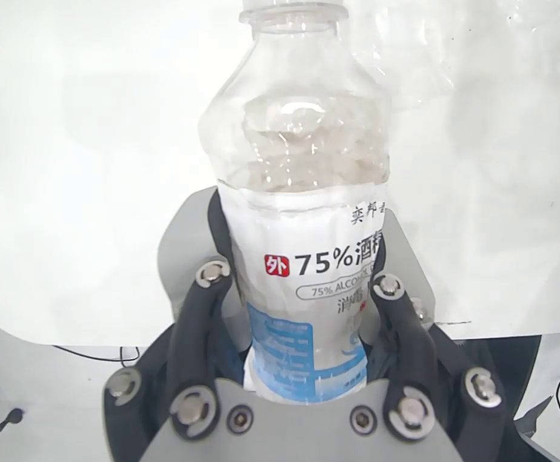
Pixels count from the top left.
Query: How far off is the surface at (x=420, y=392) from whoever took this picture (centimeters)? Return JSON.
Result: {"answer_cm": 6.1}
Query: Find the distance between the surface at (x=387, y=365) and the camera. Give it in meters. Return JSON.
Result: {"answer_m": 0.080}
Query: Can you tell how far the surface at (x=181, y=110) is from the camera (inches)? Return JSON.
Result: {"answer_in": 6.0}
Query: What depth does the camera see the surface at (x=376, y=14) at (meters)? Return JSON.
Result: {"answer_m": 0.126}
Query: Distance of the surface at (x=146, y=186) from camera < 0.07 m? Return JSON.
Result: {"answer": false}
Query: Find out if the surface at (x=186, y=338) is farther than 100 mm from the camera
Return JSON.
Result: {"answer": false}
